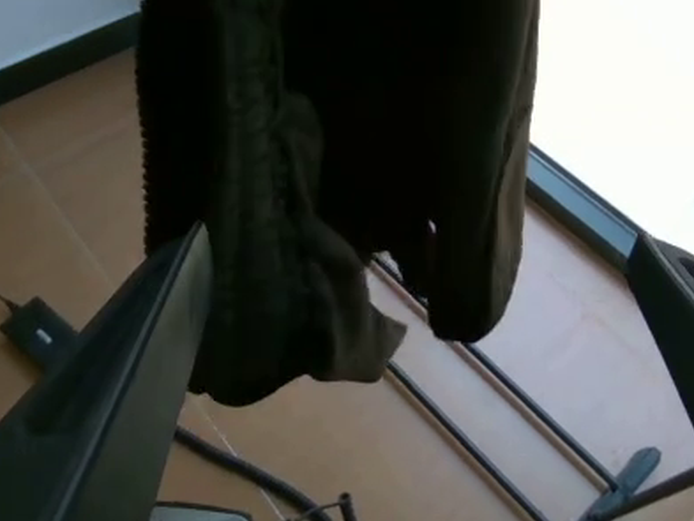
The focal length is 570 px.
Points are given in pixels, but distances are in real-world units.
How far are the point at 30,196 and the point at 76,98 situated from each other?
368 millimetres

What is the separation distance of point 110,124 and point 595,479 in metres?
1.563

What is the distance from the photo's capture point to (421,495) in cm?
118.3

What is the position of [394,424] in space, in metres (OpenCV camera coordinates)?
(0.106, 0.366, 1.263)

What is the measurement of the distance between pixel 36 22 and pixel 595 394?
1863 mm

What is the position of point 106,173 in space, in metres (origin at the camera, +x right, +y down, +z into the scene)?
(-0.646, -0.231, 1.594)

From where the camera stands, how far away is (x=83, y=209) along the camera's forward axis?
1533 millimetres

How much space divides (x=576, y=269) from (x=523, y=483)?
1.865 feet

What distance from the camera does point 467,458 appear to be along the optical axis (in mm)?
1217

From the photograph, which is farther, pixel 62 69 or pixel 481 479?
pixel 62 69

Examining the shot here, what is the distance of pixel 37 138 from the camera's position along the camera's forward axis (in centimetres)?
166.8

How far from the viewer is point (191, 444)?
1.173m

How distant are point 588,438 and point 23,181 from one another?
1.567m

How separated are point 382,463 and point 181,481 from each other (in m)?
0.411

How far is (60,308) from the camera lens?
137.6cm

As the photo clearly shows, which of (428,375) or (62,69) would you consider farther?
(62,69)

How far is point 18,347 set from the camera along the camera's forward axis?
4.274 feet

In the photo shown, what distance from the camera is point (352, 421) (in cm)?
127.1

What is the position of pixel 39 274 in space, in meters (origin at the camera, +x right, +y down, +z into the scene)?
(-0.740, 0.036, 1.425)

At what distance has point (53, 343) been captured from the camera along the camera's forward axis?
1283 millimetres
